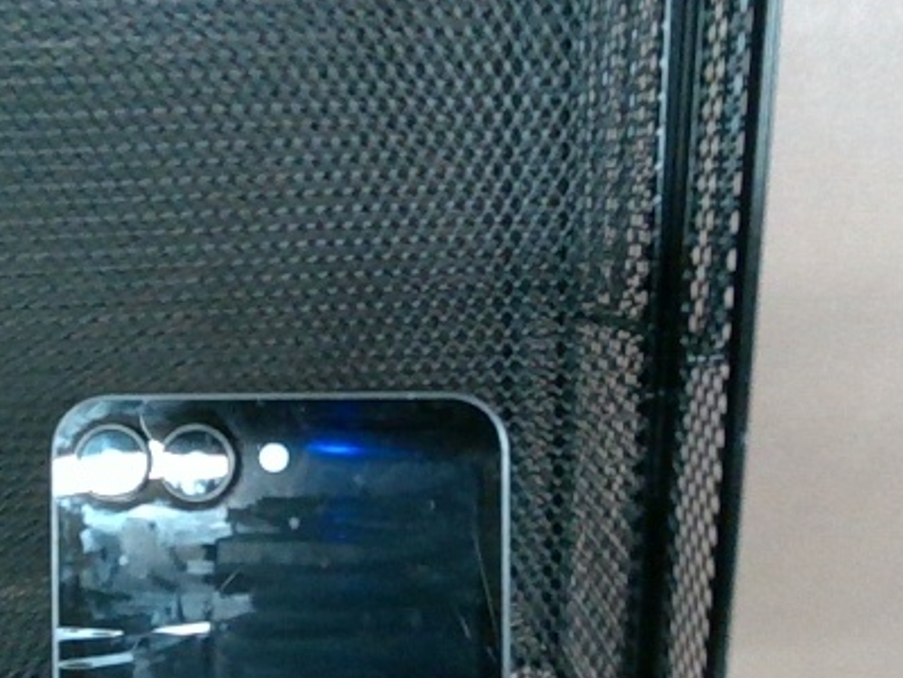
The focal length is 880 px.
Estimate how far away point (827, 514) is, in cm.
31.8
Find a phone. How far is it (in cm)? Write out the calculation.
Location: (283, 581)
Edge pixels: (55, 652), (509, 652)
Size in pixels = 509 − 55 = 454 px
True size ≈ 7.1 cm
Distance = focal length × true size ÷ size in pixels = 880 × 7.1 ÷ 454 = 13.8 cm
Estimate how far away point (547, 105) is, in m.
0.274
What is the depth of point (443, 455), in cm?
13.5
